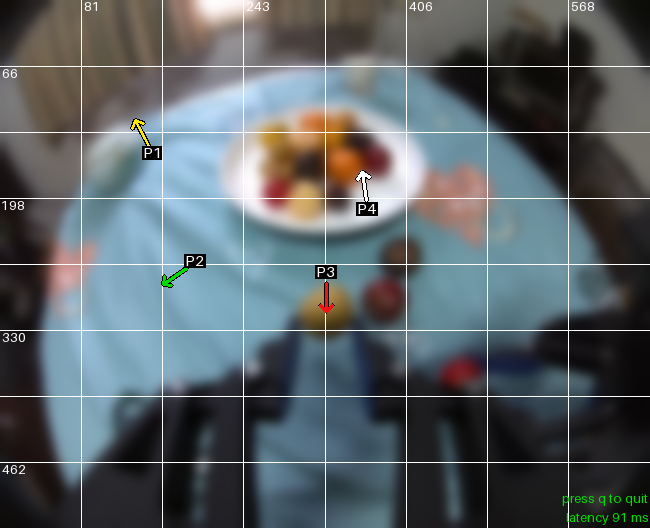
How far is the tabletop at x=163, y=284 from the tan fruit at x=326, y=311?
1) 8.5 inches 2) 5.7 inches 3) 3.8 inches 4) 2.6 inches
1)
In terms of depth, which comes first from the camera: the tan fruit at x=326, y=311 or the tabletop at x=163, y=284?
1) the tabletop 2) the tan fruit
2)
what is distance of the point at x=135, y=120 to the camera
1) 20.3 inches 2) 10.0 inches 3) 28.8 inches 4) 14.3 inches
3)
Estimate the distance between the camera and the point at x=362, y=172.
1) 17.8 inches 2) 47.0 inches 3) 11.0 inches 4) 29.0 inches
3)
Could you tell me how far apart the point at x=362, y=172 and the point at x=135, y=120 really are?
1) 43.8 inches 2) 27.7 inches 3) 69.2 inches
1)
